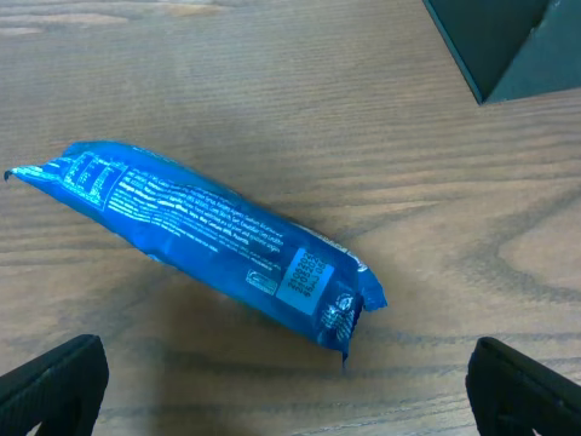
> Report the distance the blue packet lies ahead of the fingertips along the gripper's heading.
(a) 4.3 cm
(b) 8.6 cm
(b) 8.6 cm
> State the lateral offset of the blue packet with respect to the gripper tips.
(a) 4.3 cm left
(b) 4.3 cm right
(a) 4.3 cm left
